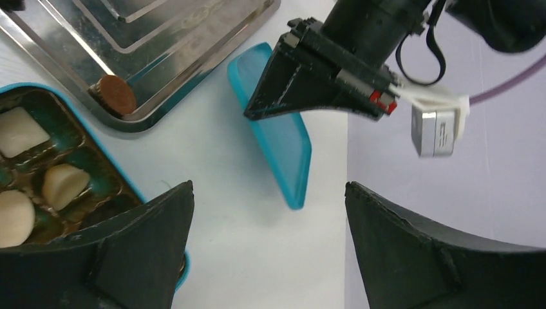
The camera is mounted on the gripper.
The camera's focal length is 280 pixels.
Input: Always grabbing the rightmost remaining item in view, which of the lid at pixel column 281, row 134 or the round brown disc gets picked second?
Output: The round brown disc.
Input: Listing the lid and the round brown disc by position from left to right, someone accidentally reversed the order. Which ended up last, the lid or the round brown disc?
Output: The round brown disc.
